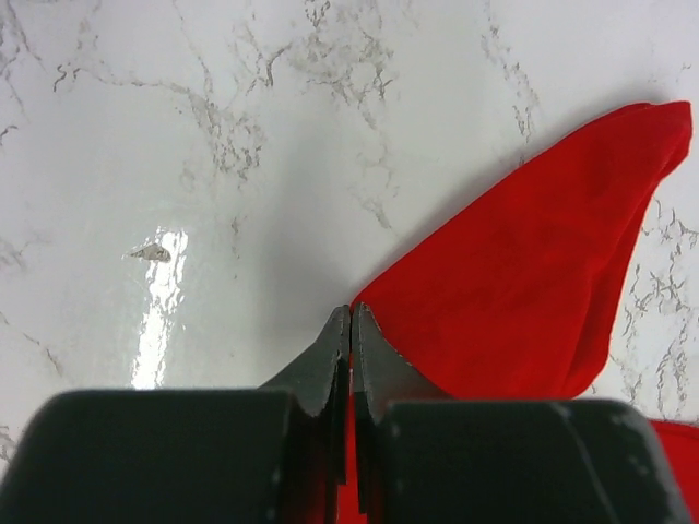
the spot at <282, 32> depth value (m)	0.130
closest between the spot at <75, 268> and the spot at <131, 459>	spot at <131, 459>
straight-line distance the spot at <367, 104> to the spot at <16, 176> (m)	0.107
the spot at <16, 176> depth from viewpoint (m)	0.123
